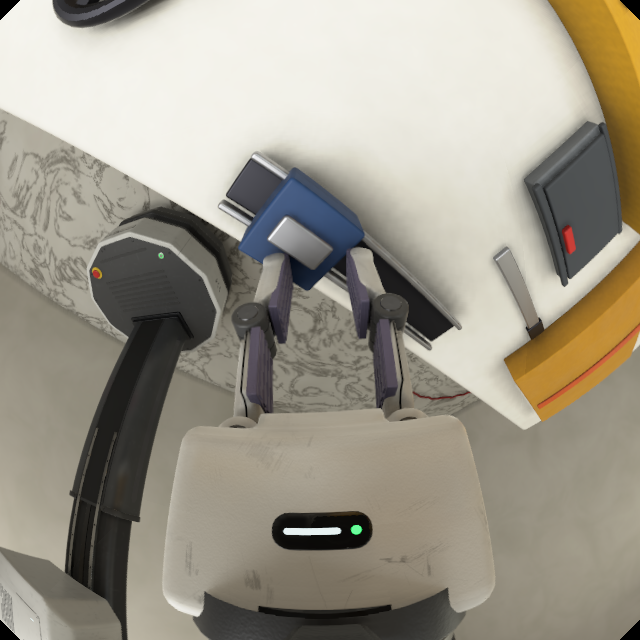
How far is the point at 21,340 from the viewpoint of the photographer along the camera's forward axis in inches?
30.45

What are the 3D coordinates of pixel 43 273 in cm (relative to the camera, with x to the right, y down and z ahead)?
(-157.2, -26.4, 89.2)

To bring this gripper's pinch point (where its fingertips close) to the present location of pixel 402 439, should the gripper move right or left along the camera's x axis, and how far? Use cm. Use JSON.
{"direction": "right", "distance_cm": 1.8}

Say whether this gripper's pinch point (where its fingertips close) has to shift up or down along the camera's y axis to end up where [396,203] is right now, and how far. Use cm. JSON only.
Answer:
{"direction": "up", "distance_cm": 6.0}

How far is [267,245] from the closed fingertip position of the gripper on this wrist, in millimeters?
35

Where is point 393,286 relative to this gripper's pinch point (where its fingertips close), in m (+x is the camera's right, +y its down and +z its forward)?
(0.056, -0.007, 0.059)

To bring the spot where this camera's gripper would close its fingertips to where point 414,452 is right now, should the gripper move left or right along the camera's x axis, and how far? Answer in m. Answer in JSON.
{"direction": "right", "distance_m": 0.020}

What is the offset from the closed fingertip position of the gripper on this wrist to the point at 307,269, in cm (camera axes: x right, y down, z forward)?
(-0.7, -1.0, 1.2)

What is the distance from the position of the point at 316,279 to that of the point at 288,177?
6.0 centimetres

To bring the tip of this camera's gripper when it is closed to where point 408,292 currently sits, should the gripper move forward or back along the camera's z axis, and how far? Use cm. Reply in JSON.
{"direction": "forward", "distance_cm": 6.4}

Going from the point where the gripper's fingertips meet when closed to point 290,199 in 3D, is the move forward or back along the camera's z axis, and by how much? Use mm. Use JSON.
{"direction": "back", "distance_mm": 17}

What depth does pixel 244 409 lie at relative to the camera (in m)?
0.081

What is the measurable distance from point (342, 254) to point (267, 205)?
0.048 meters

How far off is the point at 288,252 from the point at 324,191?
0.133 feet

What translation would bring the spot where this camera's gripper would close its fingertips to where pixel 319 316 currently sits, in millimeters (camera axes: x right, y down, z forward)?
(-2, 2, 1092)

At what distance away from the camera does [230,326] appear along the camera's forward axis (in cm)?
124.8

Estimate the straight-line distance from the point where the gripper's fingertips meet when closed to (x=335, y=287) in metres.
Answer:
0.077

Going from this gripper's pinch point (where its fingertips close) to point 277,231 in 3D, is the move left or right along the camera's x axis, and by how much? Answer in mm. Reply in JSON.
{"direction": "left", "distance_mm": 21}

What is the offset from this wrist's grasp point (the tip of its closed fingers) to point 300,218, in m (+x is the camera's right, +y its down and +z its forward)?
(-0.009, -0.032, -0.010)

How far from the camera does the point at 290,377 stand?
1573mm
